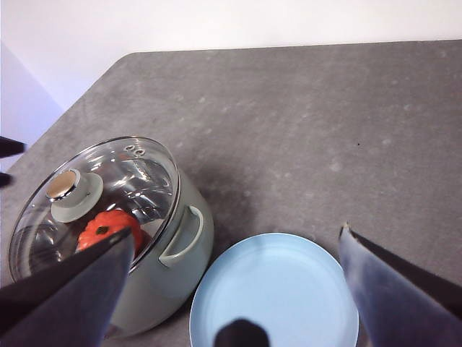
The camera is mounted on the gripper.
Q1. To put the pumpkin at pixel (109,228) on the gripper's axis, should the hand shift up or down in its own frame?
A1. down

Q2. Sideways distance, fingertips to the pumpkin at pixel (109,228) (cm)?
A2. 16.9 cm to the left

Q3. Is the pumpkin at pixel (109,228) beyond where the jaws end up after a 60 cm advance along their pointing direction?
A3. no

